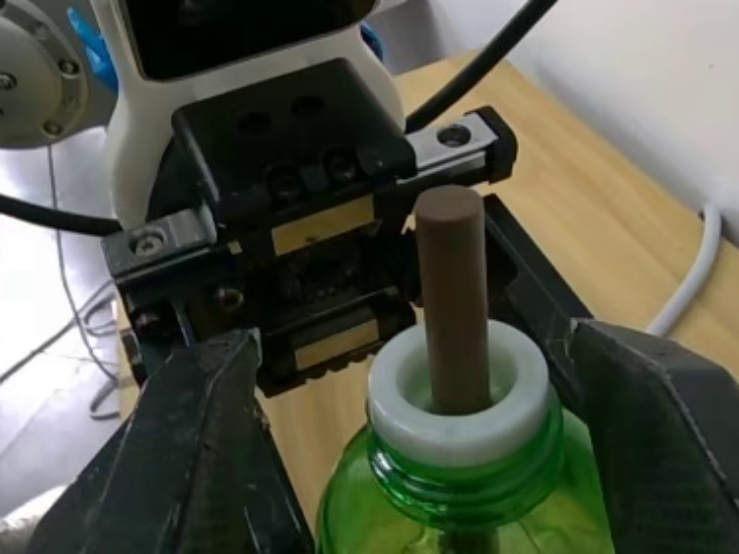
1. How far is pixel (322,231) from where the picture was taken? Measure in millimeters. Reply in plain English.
Pixel (322,231) is at a depth of 131 millimeters.
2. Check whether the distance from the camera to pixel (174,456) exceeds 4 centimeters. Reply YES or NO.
YES
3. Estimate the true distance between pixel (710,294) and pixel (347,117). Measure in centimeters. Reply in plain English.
A string stretched from pixel (710,294) to pixel (347,117) would measure 24.4 centimeters.
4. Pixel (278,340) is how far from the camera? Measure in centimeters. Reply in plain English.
Pixel (278,340) is at a depth of 14.6 centimeters.
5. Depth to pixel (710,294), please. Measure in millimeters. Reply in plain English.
Pixel (710,294) is at a depth of 325 millimeters.
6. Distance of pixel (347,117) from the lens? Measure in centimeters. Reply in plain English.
Pixel (347,117) lies at roughly 13.2 centimeters from the camera.
